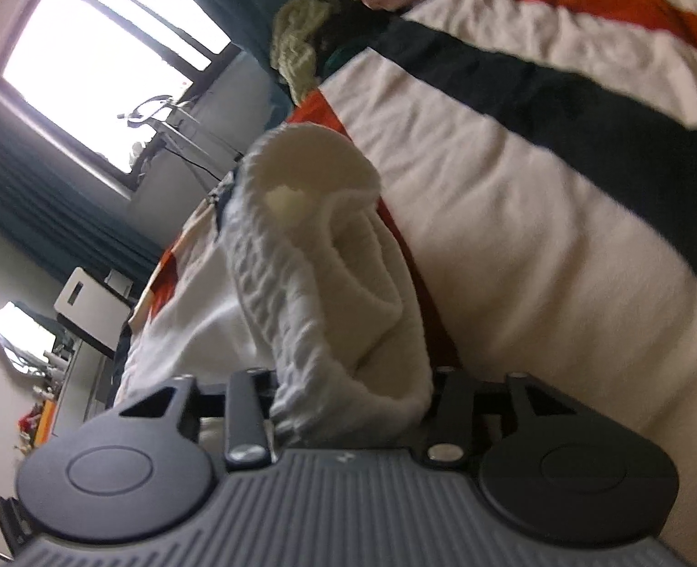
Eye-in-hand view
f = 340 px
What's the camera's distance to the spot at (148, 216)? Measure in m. 1.72 m
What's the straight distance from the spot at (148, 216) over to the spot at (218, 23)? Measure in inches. 45 in
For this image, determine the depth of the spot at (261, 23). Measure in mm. 1150 mm
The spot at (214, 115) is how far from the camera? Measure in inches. 56 in
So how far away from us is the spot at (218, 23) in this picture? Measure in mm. 1113 mm
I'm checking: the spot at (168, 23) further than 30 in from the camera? yes
